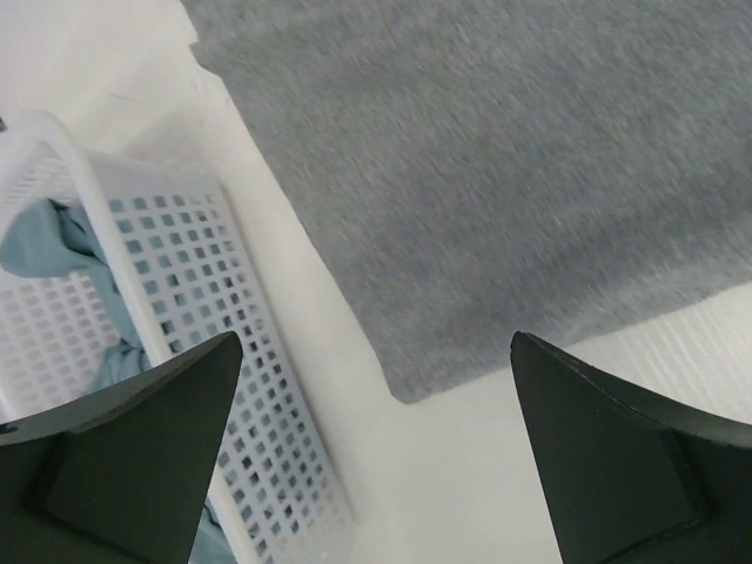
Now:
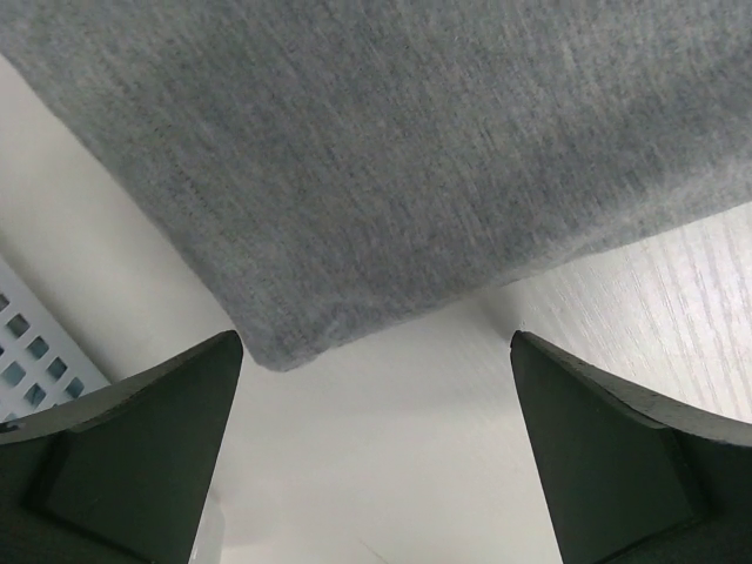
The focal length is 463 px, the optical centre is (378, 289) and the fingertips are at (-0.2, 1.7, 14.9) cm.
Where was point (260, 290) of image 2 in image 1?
[399, 347]
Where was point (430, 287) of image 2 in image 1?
[491, 347]
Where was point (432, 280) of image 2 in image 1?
[492, 343]
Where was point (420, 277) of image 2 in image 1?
[485, 341]
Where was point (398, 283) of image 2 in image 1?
[474, 345]
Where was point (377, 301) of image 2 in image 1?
[463, 357]
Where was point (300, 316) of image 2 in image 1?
[420, 366]
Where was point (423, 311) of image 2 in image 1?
[490, 366]
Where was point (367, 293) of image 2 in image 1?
[457, 351]
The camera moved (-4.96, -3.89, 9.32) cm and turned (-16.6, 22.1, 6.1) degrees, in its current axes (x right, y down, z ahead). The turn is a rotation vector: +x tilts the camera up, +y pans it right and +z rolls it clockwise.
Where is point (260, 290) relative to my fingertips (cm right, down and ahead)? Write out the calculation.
Match in image 1: (399, 347)
Lens distortion: small
Without the rotation = (399, 347) rotated by (16.6, -22.1, -6.1) degrees = (212, 217)
Parallax in y = 217 - 290 = -73 px
Pixels from centre = 217 - 289 = -72 px
Depth = (focal length * move down - pixels from centre * move ahead) / parallax = (463 * (-3.89) - (-72) * 9.32) / (-73) = (-1801.07 - (-671.04)) / (-73) = -1130.03 / (-73) = 15.5 cm
Right of the camera = (x - centre x) * depth / focal length = (260 - 378) * 15.5 / 463 = -4.0 cm
Down from the camera = (y - centre y) * depth / focal length = (290 - 289) * 15.5 / 463 = 0.0 cm
Offset = (right, down, depth) - fingertips = (-4.0, 0.0, 15.5) - (-0.2, 1.7, 14.9) = (-3.8, -1.7, 0.6) cm
Would closing now pinch that exact spot? no
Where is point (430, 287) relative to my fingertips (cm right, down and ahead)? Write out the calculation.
Match in image 1: (491, 347)
Lens distortion: small
Without the rotation = (491, 347) rotated by (16.6, -22.1, -6.1) degrees = (307, 208)
Parallax in x = 307 - 430 = -123 px
Pixels from centre = 307 - 378 = -71 px
Depth = (focal length * move right - pixels from centre * move ahead) / parallax = (463 * (-4.96) - (-71) * 9.32) / (-123) = (-2296.48 - (-661.72)) / (-123) = -1634.76 / (-123) = 13.3 cm
Right of the camera = (x - centre x) * depth / focal length = (430 - 378) * 13.3 / 463 = 1.5 cm
Down from the camera = (y - centre y) * depth / focal length = (287 - 289) * 13.3 / 463 = -0.1 cm
Offset = (right, down, depth) - fingertips = (1.5, -0.1, 13.3) - (-0.2, 1.7, 14.9) = (1.7, -1.8, -1.6) cm
Would closing now pinch that exact spot? no
